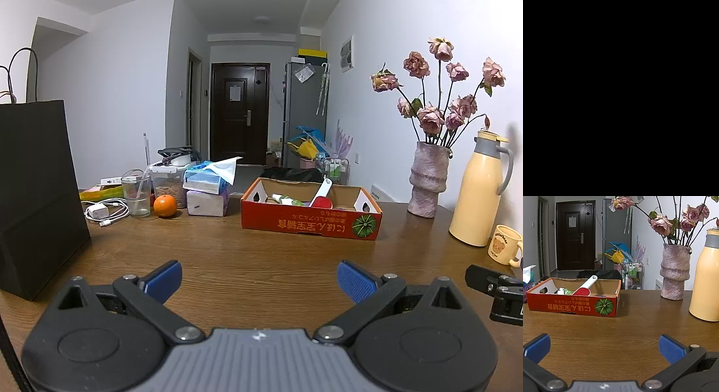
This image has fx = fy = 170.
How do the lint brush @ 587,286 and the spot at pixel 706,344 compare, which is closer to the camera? The spot at pixel 706,344.
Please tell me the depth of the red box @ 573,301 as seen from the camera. Roughly 53.1 centimeters.
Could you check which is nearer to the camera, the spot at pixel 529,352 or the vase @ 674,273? The spot at pixel 529,352.
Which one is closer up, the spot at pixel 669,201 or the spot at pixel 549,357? The spot at pixel 549,357.
